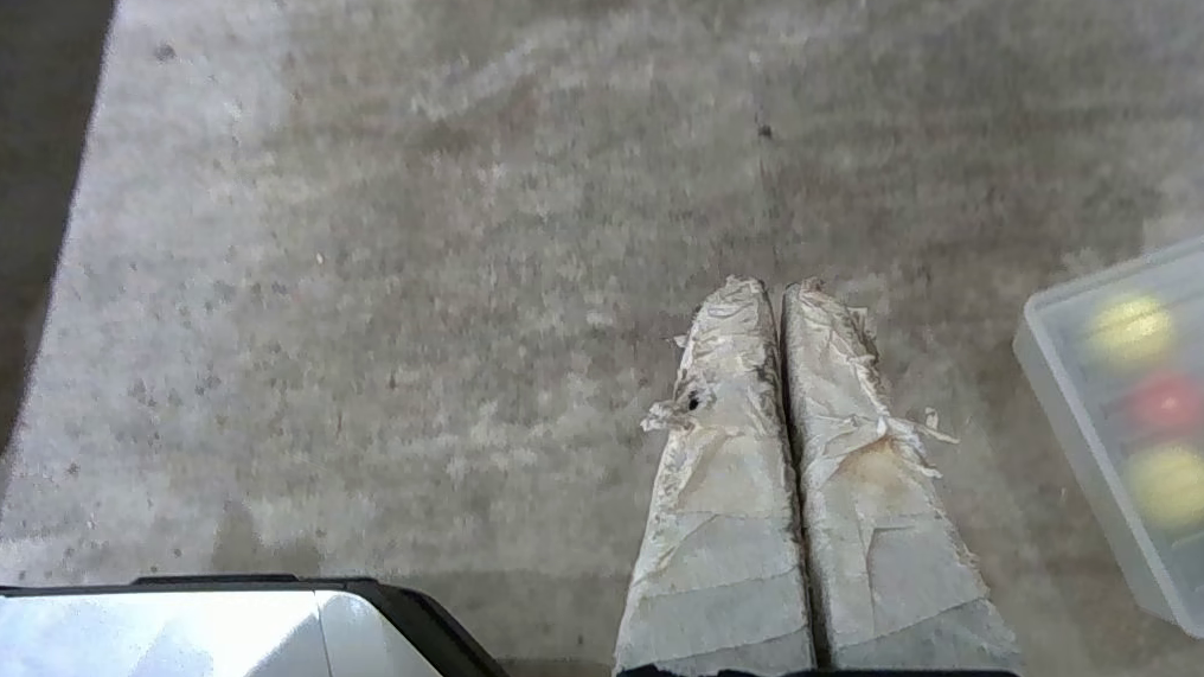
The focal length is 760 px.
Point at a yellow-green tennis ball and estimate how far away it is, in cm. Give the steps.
Position in the image: (1172, 476)
Endpoints: (1161, 446), (1188, 527)
Span in the image = √((1188 − 1161)² + (527 − 446)²) = 85 px
Physical span ≈ 6.2 cm
Distance from the camera = focal length × physical span / span in the image = 760 × 6.2 / 85 = 55.4 cm
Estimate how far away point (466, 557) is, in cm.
65.0
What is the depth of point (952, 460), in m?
0.639
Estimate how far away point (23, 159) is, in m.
0.806
